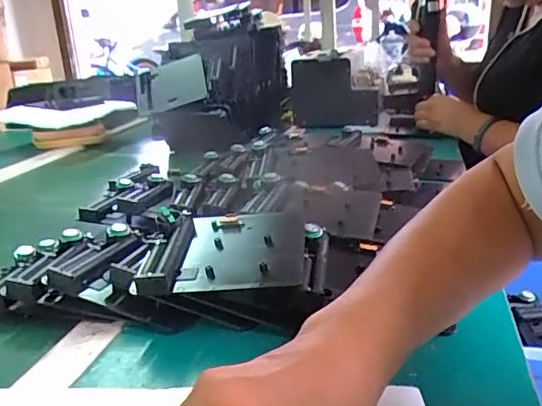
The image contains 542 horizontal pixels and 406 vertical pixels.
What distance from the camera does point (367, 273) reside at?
12.01 inches

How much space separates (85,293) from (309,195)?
0.807 feet

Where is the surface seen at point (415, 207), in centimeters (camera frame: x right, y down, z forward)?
(17.5, 0.5, 62.0)

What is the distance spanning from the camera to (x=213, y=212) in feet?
1.791

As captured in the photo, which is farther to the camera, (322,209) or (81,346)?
(322,209)

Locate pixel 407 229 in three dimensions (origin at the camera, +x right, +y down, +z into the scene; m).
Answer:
(0.090, 0.017, 0.337)

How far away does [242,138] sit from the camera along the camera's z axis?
1.108 meters

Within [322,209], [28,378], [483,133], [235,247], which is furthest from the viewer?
[483,133]

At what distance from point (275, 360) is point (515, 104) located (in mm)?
822

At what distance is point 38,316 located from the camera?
0.436 metres

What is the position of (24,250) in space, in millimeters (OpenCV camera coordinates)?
(-253, 49, 539)

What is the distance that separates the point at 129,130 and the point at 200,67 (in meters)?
0.273

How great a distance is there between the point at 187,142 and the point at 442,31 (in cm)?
58.1

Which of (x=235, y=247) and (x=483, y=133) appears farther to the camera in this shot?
(x=483, y=133)

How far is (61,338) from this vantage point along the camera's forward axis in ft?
1.375

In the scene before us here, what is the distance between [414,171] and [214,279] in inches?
16.03

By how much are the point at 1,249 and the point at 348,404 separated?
0.615 m

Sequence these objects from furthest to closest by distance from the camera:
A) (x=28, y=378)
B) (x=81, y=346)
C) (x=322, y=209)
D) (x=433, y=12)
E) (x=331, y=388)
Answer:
1. (x=433, y=12)
2. (x=322, y=209)
3. (x=81, y=346)
4. (x=28, y=378)
5. (x=331, y=388)

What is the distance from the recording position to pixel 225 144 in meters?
1.078

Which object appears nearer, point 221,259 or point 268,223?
point 221,259

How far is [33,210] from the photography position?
715mm

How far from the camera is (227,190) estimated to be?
2.012 ft

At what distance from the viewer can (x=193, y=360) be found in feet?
1.244
